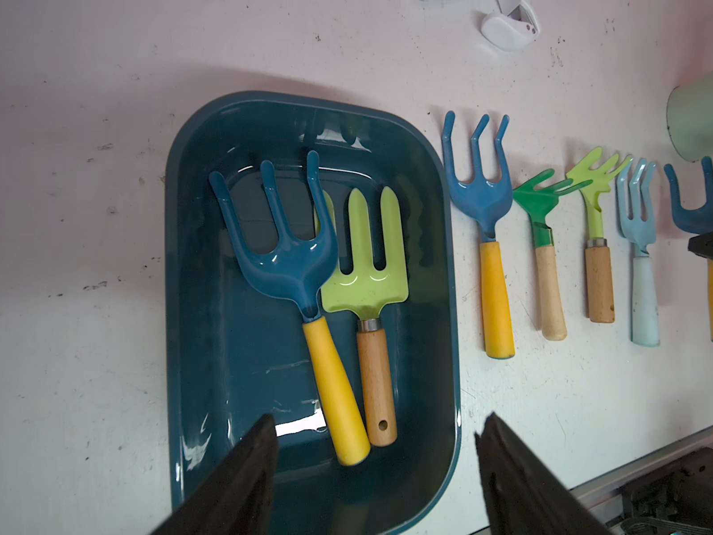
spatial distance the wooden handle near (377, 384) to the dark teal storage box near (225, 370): 10.7 cm.
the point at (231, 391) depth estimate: 21.4 cm.
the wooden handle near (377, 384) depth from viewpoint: 22.1 cm.
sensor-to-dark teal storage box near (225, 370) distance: 21.3 cm.
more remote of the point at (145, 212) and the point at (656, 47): The point at (656, 47).
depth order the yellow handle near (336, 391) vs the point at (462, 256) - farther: The point at (462, 256).
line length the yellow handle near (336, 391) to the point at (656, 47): 61.3 cm.
